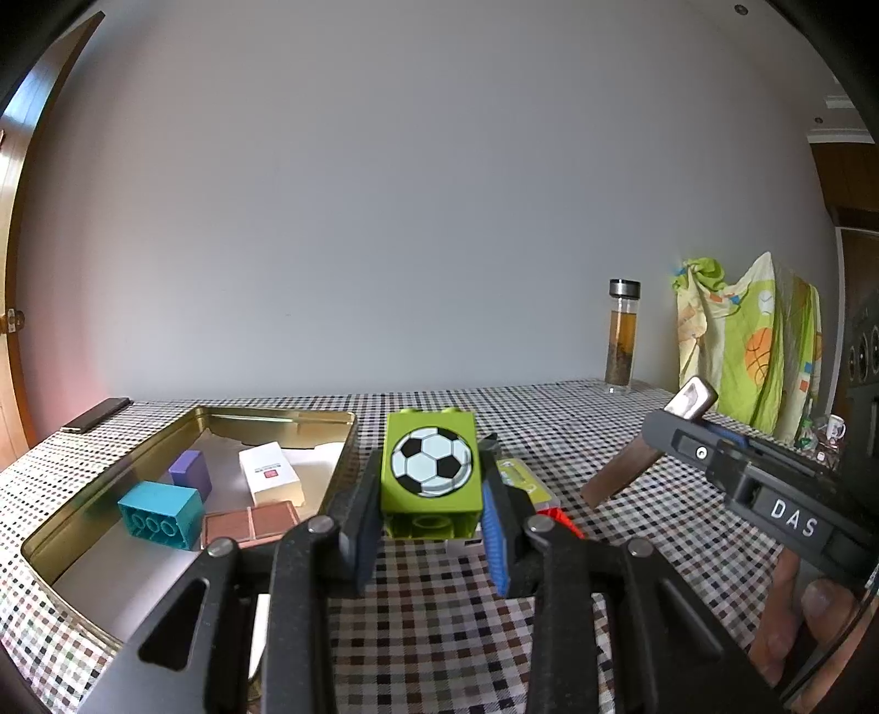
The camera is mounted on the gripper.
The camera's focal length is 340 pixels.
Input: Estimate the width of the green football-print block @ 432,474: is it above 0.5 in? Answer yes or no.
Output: Yes
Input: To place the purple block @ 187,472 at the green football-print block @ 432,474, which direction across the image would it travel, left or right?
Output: right
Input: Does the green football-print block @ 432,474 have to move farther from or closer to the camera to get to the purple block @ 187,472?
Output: farther
